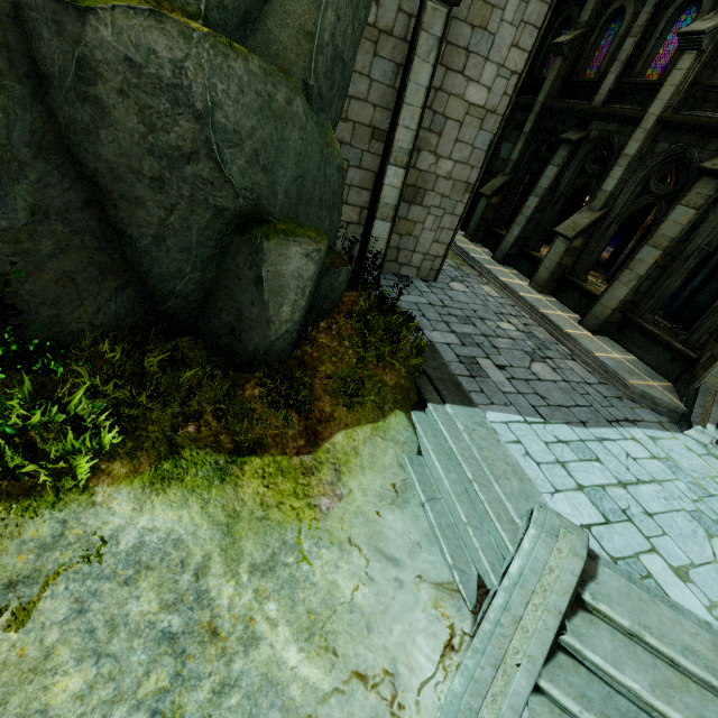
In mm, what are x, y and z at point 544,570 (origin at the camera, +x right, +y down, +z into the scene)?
(2069, 2356, 4000)

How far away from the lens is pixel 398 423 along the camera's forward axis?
6082 millimetres

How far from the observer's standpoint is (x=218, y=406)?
518 cm

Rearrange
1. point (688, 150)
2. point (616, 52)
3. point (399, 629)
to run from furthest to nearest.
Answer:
point (616, 52) → point (688, 150) → point (399, 629)

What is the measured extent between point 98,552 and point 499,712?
412cm

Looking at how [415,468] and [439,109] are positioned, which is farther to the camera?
[439,109]

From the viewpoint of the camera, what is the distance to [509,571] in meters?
4.11

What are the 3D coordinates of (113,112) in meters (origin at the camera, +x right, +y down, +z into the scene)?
(-2.66, -2.67, 3.90)

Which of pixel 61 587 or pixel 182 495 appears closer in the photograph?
pixel 61 587

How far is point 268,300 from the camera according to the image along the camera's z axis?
508cm

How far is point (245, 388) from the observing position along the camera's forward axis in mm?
5617

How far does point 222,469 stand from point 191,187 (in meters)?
3.55

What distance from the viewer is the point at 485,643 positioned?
148 inches

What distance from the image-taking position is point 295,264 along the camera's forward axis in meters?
5.08

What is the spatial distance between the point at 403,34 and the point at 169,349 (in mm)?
7623

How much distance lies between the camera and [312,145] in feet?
18.0

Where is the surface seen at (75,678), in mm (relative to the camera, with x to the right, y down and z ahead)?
(-2256, 2542, 2859)

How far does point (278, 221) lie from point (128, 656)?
527 cm

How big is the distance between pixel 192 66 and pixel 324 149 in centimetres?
239

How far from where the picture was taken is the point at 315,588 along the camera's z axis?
4074 mm

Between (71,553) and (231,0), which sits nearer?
(71,553)

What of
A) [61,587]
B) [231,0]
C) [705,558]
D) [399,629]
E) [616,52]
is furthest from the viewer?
[616,52]

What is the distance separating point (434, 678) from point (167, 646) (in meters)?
2.63
